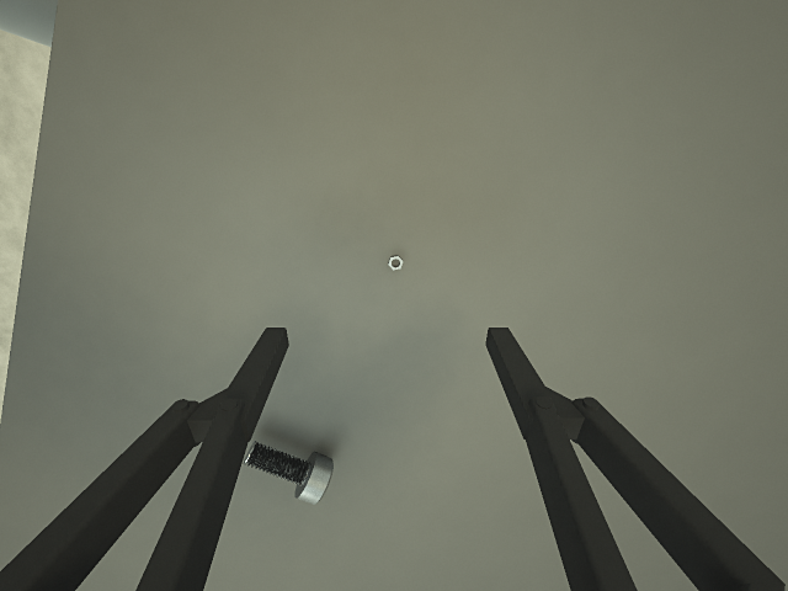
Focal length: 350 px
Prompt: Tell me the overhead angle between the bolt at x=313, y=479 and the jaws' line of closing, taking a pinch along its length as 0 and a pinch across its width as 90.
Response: About 32°.

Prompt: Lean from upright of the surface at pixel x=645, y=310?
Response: About 90°.

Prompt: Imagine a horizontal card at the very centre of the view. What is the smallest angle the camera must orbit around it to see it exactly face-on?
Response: About 21°.

